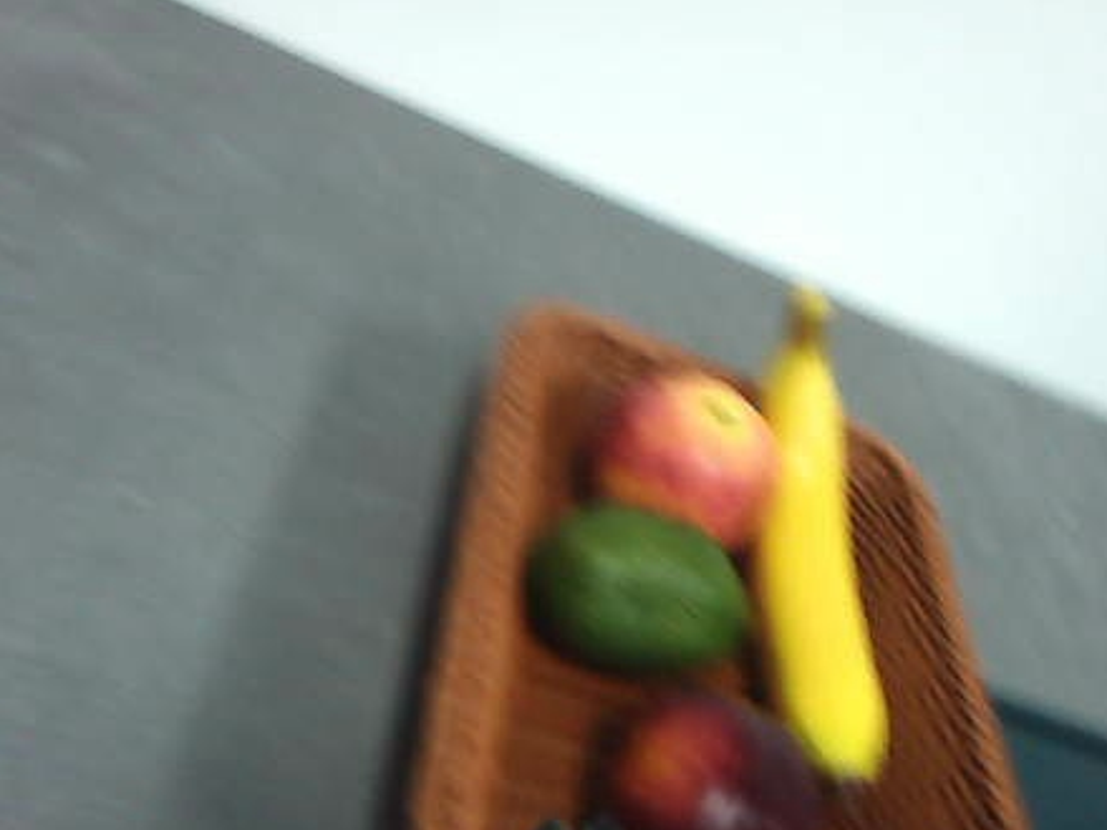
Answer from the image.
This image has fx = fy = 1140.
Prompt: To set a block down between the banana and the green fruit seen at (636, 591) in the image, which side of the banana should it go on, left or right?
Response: Left.

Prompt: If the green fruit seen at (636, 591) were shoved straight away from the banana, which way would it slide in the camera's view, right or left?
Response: Left.

